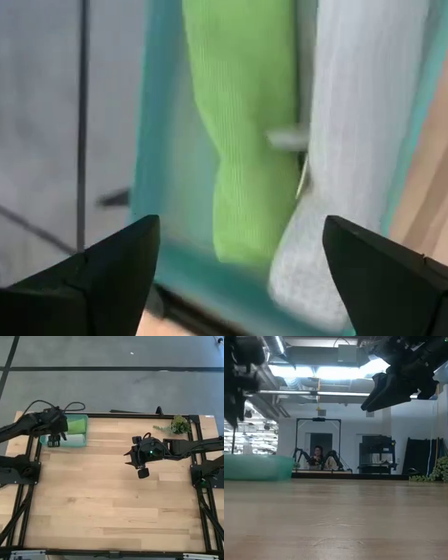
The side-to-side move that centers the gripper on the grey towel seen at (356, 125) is 0.06m right.
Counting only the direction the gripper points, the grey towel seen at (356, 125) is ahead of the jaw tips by 0.06m.
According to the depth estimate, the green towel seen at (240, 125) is 0.22m from the camera.
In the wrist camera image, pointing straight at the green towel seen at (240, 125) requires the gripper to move up.
